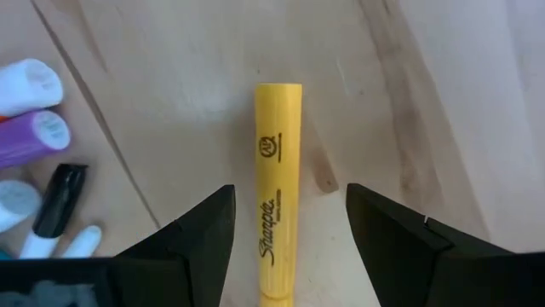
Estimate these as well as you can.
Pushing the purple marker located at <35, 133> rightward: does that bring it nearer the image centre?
yes
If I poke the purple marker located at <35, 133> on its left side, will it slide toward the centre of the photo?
yes
